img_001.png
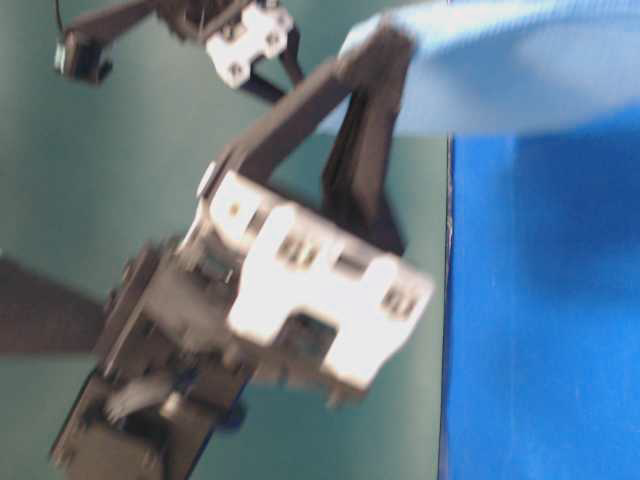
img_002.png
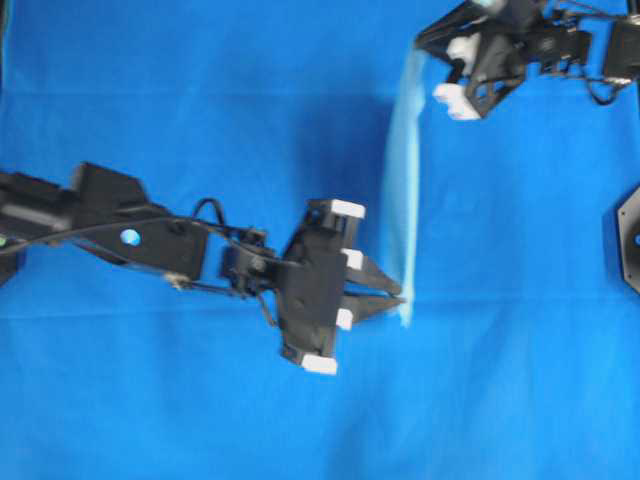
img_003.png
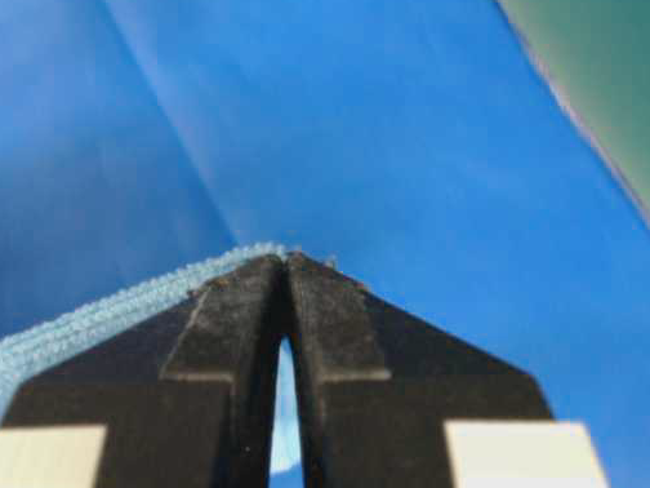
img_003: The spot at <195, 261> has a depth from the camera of 32.1 cm.
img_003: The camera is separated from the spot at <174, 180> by 33.1 cm.
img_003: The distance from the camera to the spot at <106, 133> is 33.4 cm.
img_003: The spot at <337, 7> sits 36.6 cm from the camera.
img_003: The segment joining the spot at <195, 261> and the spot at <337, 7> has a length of 13.1 cm.
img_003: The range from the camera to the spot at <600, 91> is 36.7 cm.
